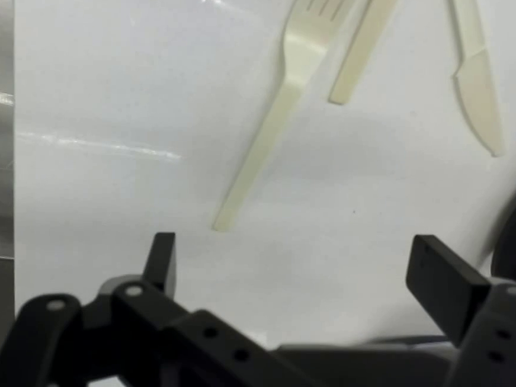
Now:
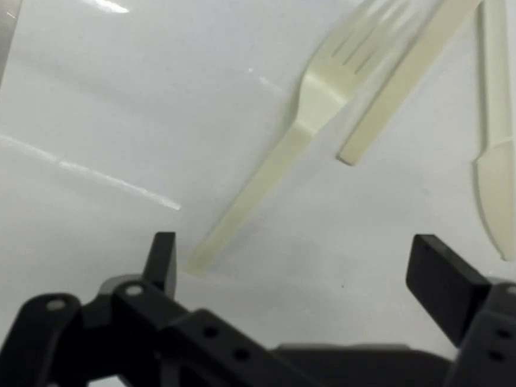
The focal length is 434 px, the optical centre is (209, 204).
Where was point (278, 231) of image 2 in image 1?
[286, 178]
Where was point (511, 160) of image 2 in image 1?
[488, 67]
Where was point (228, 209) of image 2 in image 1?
[238, 169]
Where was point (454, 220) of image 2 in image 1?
[443, 133]
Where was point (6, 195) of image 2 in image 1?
[37, 202]
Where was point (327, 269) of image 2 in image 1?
[336, 201]
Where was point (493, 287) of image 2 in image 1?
on the gripper
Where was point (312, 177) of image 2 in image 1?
[308, 124]
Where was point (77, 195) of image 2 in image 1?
[100, 188]
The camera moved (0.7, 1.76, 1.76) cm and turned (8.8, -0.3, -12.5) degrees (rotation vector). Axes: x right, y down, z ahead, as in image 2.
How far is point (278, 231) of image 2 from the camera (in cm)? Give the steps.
In image 1: (286, 178)
Lens distortion: small
Corrected for the turn = (286, 178) rotated by (-8.8, 0.3, 12.5) degrees = (285, 262)
Disparity in y = 262 - 231 = 31 px
Pixels from centre = 262 - 204 = 58 px
Depth = (focal length × move down - pixels from centre × move ahead) / disparity = (434 × 1.76 - 58 × 1.76) / 31 = (763.84 - 102.08) / 31 = 661.76 / 31 = 21.3 cm
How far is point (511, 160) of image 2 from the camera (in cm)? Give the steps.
In image 1: (488, 67)
Lens distortion: small
Corrected for the turn = (488, 67) rotated by (-8.8, 0.3, 12.5) degrees = (500, 198)
Disparity in y = 198 - 160 = 38 px
Pixels from centre = 198 - 204 = -6 px
Depth = (focal length × move down - pixels from centre × move ahead) / disparity = (434 × 1.76 - (-6) × 1.76) / 38 = (763.84 - (-10.56)) / 38 = 774.4 / 38 = 20.4 cm
